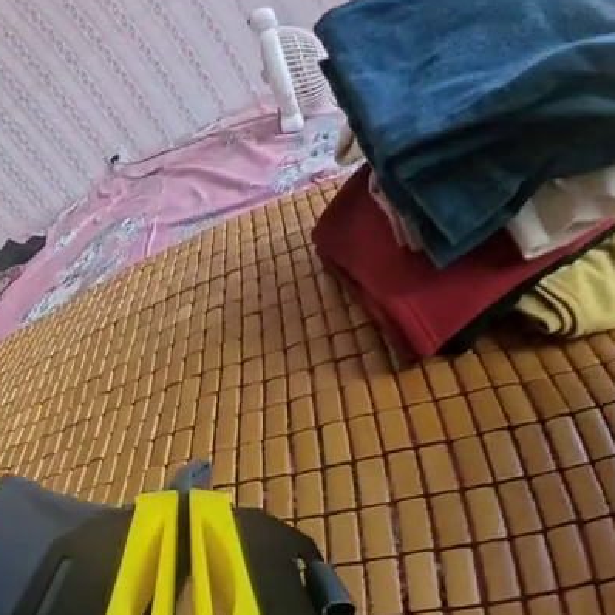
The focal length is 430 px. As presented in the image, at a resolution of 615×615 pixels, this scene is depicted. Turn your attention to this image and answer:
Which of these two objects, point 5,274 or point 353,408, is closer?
point 353,408

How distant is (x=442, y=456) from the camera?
32.9 cm

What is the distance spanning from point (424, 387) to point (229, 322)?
0.285 metres

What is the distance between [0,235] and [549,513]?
8.343 feet

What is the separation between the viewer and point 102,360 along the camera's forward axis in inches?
25.09

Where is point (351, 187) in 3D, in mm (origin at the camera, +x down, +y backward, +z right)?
(-146, -549, 56)

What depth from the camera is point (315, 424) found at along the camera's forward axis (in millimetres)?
394

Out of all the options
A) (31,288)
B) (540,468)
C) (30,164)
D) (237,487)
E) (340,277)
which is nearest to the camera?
(540,468)

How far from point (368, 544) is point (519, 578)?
0.112m

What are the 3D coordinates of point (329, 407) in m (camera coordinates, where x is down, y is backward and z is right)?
(0.089, -0.401, 0.022)

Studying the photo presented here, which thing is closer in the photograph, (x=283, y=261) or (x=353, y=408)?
(x=353, y=408)

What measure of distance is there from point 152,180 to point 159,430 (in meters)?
1.223

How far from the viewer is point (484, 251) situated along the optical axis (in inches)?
14.71

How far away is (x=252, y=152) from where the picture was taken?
1.187 m

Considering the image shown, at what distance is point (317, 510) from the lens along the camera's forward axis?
1.048ft

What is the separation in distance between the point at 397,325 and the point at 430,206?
101mm

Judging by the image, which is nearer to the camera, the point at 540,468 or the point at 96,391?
the point at 540,468

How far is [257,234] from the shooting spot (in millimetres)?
766

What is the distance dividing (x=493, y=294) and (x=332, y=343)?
0.580ft

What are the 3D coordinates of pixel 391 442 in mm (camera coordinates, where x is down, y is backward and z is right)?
(105, -351, 72)

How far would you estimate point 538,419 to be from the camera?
0.331 m

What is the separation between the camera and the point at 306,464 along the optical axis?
0.359 metres

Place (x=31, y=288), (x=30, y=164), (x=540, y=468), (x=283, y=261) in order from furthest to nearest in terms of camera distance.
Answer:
1. (x=30, y=164)
2. (x=31, y=288)
3. (x=283, y=261)
4. (x=540, y=468)
